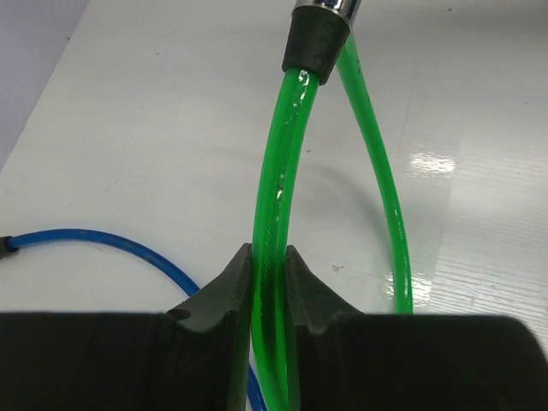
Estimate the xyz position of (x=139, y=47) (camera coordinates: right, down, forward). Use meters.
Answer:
(-0.172, -0.206, 0.416)

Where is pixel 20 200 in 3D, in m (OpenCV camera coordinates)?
(-0.303, -0.011, 0.389)

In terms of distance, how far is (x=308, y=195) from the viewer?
30.3 cm

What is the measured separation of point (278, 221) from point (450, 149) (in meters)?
0.230

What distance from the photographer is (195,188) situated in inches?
13.18

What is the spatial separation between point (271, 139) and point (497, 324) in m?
0.094

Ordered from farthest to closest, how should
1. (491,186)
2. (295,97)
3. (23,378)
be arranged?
(491,186) → (295,97) → (23,378)

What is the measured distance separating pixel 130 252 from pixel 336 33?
0.950ft

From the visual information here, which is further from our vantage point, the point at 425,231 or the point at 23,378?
the point at 425,231

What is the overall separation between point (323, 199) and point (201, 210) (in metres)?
0.119

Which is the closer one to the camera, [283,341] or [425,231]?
[283,341]

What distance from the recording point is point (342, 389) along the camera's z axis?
0.038 metres

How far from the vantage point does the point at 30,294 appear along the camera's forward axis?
13.67 inches

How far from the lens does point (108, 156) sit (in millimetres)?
376

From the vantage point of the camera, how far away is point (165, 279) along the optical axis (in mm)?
314

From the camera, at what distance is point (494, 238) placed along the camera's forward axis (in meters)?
0.256

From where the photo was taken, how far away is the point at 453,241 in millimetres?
263
